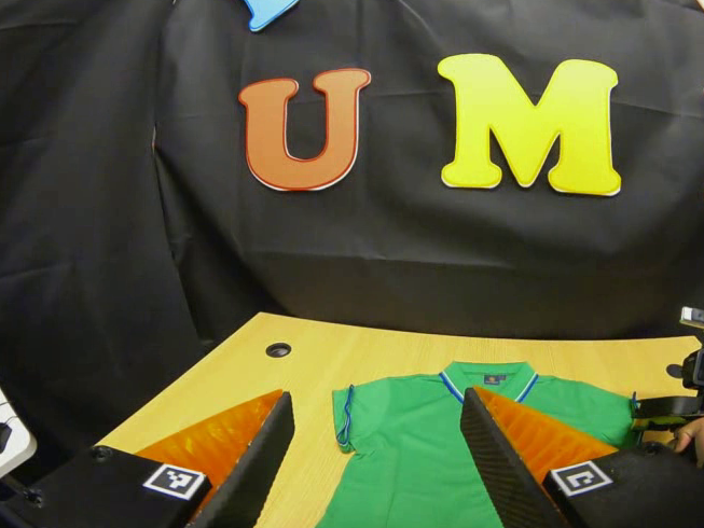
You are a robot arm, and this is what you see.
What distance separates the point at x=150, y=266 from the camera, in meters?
Around 0.763m.
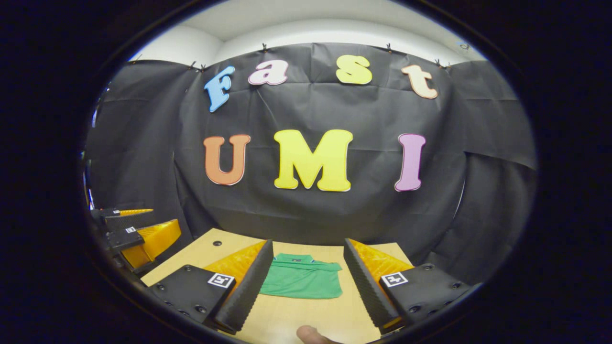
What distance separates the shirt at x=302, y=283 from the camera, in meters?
Around 0.464m.
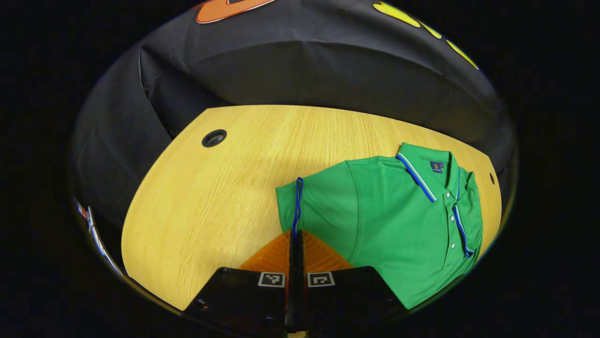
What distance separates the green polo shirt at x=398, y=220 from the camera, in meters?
Around 0.138m.
